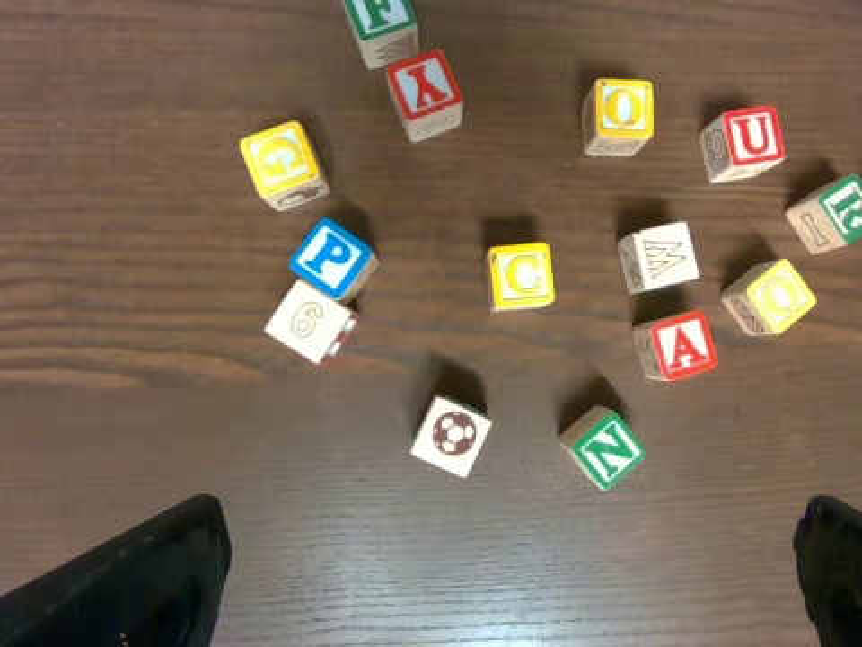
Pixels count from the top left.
For someone standing behind the camera and facing the same way, is the red-lettered block at (x=421, y=79) to their right or left of the cube at (x=277, y=151)? Return JSON. Answer: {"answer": "right"}
If the cube at (x=277, y=151) rolls and bumps the red-lettered block at (x=421, y=79), does the red-lettered block at (x=421, y=79) get pushed right or left as the camera sees it? Return JSON. Answer: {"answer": "right"}
